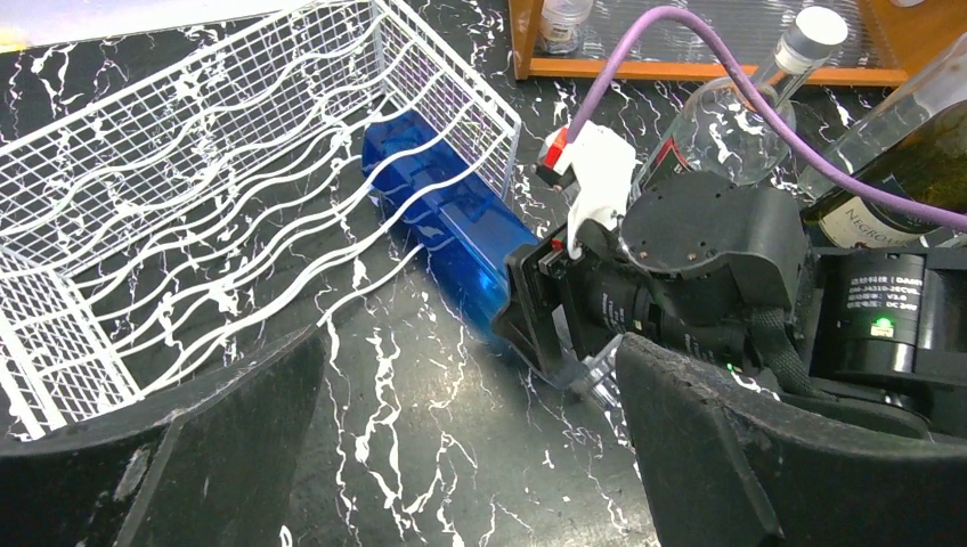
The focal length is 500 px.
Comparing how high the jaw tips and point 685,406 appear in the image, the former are higher.
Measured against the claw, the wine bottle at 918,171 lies right.
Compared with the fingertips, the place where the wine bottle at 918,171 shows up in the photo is higher.
